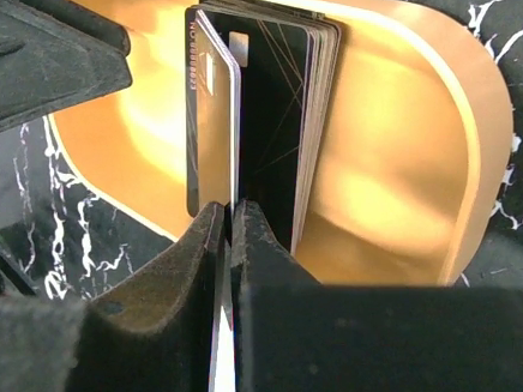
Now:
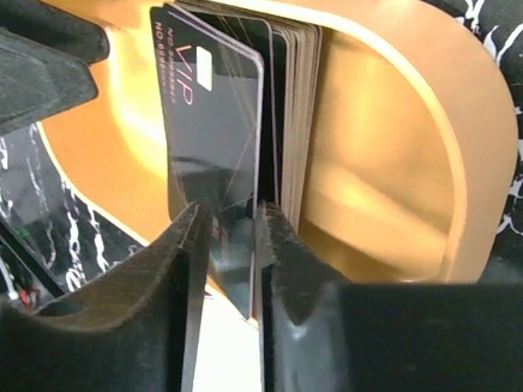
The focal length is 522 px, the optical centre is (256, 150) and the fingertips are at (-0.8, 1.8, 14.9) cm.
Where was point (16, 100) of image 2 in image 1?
[57, 83]
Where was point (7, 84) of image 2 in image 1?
[51, 68]
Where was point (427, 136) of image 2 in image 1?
[449, 124]
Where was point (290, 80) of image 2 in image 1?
[315, 74]
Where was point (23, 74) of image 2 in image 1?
[66, 60]
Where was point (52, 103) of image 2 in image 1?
[90, 88]
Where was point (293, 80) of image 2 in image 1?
[317, 74]
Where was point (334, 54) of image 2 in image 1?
[349, 55]
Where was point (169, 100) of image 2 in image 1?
[194, 95]
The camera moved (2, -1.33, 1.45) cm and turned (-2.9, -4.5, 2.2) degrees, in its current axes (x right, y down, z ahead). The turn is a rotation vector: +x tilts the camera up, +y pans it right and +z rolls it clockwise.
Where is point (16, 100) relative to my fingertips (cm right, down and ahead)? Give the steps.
Same point in image 1: (57, 83)
Lens distortion: small
Corrected for the turn = (57, 83) rotated by (2.9, 4.5, -2.2) degrees = (99, 65)
Disparity in x = 99 - 16 = 83 px
Pixels from centre = 99 - 256 = -157 px
Depth = (focal length * move right - pixels from centre * move ahead) / disparity = (522 * 2 - (-157) * 1.45) / 83 = (1044 - (-227.65)) / 83 = 1271.65 / 83 = 15.3 cm
Right of the camera = (x - centre x) * depth / focal length = (16 - 256) * 15.3 / 522 = -7.0 cm
Down from the camera = (y - centre y) * depth / focal length = (100 - 150) * 15.3 / 522 = -1.5 cm
Offset = (right, down, depth) - fingertips = (-7.0, -1.5, 15.3) - (-0.8, 1.8, 14.9) = (-6.2, -3.3, 0.4) cm
Would the fingertips close on that exact spot? no
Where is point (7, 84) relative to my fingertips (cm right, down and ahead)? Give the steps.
Same point in image 1: (51, 68)
Lens distortion: small
Corrected for the turn = (51, 68) rotated by (2.9, 4.5, -2.2) degrees = (92, 50)
Disparity in x = 92 - 7 = 85 px
Pixels from centre = 92 - 256 = -164 px
Depth = (focal length * move right - pixels from centre * move ahead) / disparity = (522 * 2 - (-164) * 1.45) / 85 = (1044 - (-237.8)) / 85 = 1281.8 / 85 = 15.1 cm
Right of the camera = (x - centre x) * depth / focal length = (7 - 256) * 15.1 / 522 = -7.2 cm
Down from the camera = (y - centre y) * depth / focal length = (84 - 150) * 15.1 / 522 = -1.9 cm
Offset = (right, down, depth) - fingertips = (-7.2, -1.9, 15.1) - (-0.8, 1.8, 14.9) = (-6.4, -3.7, 0.2) cm
Would the fingertips close on that exact spot? no
